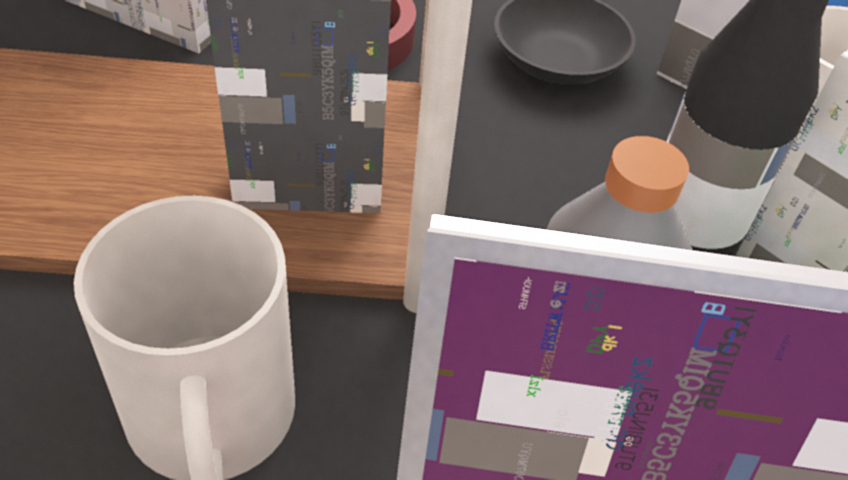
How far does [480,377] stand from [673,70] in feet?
1.431

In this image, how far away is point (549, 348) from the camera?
272mm

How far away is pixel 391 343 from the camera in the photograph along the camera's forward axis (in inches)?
19.10

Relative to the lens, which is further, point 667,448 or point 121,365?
point 121,365

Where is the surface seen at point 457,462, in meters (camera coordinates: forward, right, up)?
(0.309, 0.012, -0.078)

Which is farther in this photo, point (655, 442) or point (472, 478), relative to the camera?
point (472, 478)

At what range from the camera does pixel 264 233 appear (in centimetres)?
39.0

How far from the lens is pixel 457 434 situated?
300mm

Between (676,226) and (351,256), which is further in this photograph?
(351,256)

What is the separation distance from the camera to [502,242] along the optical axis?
0.251 meters

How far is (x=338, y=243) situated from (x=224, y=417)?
152mm

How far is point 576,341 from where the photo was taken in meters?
0.270

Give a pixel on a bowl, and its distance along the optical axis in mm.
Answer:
(564, 38), 677 mm

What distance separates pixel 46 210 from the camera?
20.23 inches

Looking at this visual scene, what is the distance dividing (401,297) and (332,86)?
126 millimetres

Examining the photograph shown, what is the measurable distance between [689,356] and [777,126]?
204 millimetres

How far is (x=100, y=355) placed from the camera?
0.366 metres

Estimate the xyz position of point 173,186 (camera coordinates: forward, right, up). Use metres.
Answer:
(0.534, -0.151, 0.032)
